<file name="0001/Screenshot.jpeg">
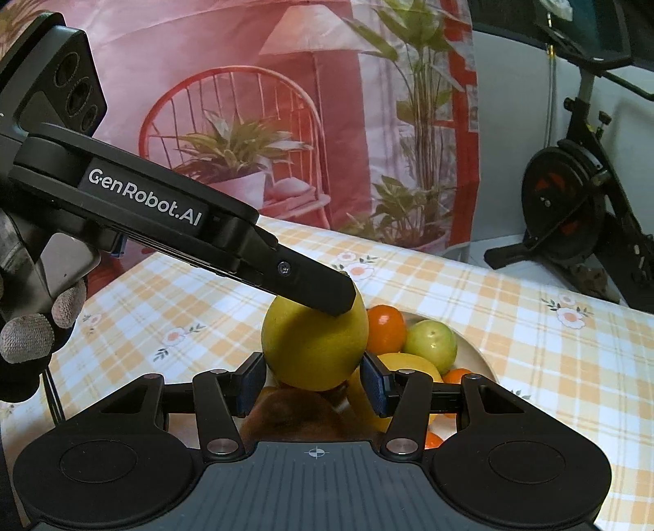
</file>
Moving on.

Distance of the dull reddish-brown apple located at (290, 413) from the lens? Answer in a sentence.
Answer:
It's roughly 15.9 cm from the lens.
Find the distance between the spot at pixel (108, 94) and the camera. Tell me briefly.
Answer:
Depth: 42.2 cm.
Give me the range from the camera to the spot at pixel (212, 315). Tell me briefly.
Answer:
33.8 cm.
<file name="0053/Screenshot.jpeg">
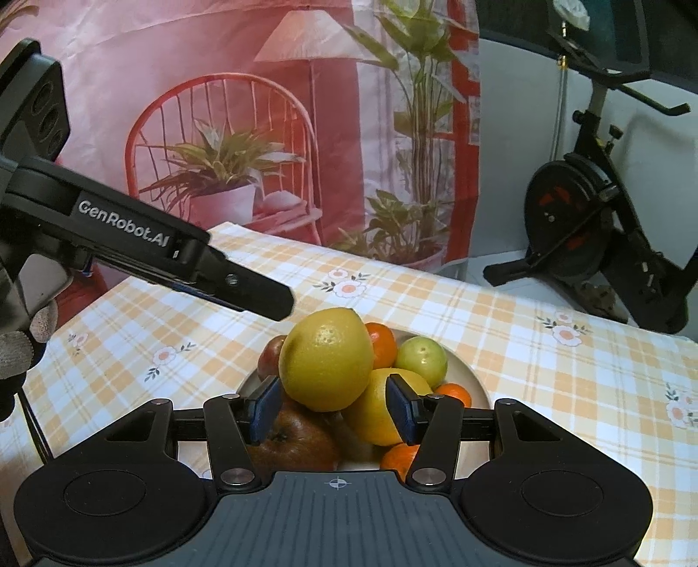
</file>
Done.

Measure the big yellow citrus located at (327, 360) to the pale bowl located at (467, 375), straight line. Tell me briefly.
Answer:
roughly 13.1 cm
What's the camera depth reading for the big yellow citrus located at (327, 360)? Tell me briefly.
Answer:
Maybe 17.4 cm.
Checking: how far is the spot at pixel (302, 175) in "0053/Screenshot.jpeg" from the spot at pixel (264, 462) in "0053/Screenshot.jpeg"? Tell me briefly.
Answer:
Looks like 63.4 cm.
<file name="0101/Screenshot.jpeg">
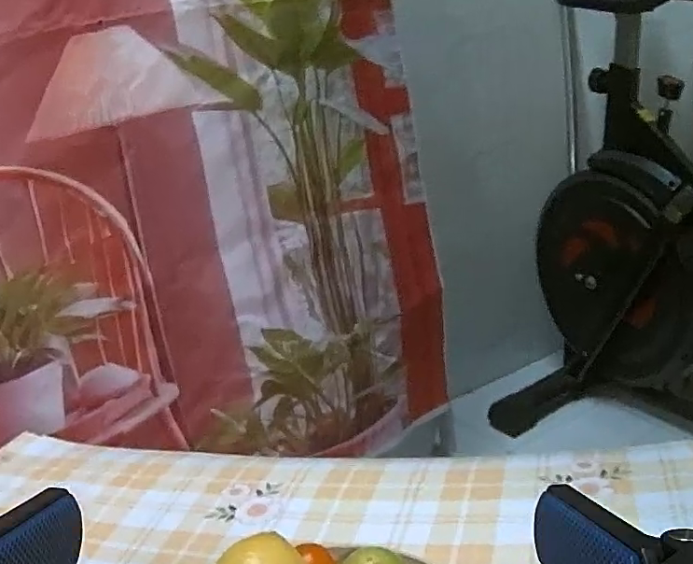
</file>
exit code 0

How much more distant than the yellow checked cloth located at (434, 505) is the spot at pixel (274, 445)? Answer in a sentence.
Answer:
The spot at pixel (274, 445) is 51.3 cm farther back.
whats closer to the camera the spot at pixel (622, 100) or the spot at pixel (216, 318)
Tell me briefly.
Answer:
the spot at pixel (216, 318)
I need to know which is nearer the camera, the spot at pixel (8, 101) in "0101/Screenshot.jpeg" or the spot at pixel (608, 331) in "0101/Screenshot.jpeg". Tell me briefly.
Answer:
The spot at pixel (8, 101) in "0101/Screenshot.jpeg", I think.
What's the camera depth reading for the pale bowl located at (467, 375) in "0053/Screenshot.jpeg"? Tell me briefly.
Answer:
24.0 cm or so.
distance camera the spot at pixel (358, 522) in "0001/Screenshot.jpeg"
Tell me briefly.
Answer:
3.7 cm, roughly.
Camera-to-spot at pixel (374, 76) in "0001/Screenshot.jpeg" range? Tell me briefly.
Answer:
Close to 57.9 cm.
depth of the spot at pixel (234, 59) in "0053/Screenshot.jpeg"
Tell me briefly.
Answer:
Roughly 47.4 cm.
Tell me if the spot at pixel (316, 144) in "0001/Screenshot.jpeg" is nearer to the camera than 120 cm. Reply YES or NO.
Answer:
YES
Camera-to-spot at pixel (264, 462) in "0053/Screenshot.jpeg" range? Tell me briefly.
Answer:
Roughly 16.5 cm.
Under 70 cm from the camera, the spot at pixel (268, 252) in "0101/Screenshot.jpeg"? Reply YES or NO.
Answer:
NO
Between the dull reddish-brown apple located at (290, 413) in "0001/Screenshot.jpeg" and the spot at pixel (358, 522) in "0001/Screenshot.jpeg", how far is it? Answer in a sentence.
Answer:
I'd say 12.7 cm.
